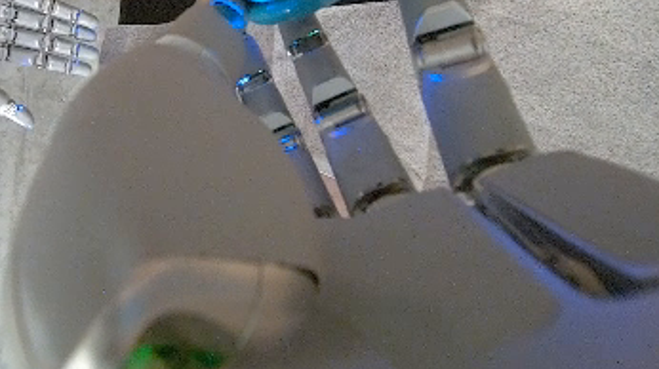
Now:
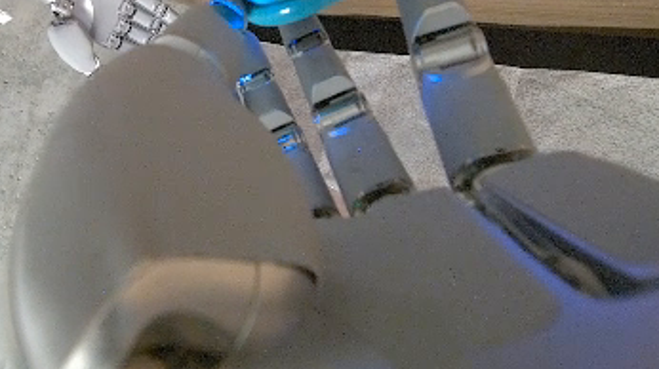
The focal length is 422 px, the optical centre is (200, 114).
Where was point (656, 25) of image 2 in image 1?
out of view
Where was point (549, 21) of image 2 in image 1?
out of view
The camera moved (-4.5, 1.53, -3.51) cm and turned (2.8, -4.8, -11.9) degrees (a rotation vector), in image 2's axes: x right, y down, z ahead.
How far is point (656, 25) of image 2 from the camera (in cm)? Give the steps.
In image 1: out of view, so can't triangulate
Depth by eye: about 44.1 cm
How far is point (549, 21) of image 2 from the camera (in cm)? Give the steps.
In image 1: out of view, so can't triangulate
Depth by eye: about 51.0 cm
